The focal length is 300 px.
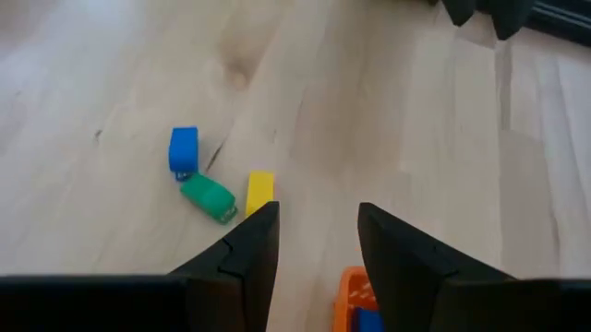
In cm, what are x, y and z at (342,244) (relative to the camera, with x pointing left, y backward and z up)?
(-3.5, -21.9, -5.7)

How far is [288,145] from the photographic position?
0.804 ft

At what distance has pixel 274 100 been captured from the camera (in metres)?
0.261

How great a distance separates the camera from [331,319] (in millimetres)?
197

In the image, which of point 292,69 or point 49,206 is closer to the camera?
point 49,206

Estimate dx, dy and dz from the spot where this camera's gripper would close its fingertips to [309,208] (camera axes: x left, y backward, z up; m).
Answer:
(-0.001, -0.117, -0.013)

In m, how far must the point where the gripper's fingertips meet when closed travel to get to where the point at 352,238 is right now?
0.122

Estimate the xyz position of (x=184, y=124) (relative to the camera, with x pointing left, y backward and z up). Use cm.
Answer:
(8.8, -23.9, 3.3)

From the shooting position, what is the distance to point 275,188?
22.9 cm

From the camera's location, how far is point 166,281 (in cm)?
3.4

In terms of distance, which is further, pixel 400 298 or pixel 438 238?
pixel 438 238

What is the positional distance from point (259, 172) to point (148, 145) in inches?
3.51

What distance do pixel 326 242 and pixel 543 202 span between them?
0.201 m

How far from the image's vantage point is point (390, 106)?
27.7 cm

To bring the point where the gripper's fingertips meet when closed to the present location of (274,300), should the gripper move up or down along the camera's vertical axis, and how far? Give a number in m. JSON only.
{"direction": "down", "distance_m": 0.070}

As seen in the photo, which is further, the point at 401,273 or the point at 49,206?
the point at 49,206

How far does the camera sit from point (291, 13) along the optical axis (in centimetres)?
30.8

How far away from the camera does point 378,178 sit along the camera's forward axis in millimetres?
245

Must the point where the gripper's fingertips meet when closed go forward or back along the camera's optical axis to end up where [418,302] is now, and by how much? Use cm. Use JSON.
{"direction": "back", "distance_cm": 4.3}

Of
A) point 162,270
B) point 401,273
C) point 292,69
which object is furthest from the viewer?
point 292,69

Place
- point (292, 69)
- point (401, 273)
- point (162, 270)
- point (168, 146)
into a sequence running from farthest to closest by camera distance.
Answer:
point (292, 69)
point (168, 146)
point (162, 270)
point (401, 273)

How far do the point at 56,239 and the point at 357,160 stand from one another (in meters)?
0.221

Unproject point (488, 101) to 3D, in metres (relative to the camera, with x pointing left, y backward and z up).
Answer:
(-0.197, -0.299, 0.065)

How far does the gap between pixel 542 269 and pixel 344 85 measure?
22.1 centimetres

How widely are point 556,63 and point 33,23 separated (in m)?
0.529

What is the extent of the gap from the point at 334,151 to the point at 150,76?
168mm

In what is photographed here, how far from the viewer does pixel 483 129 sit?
0.283 metres
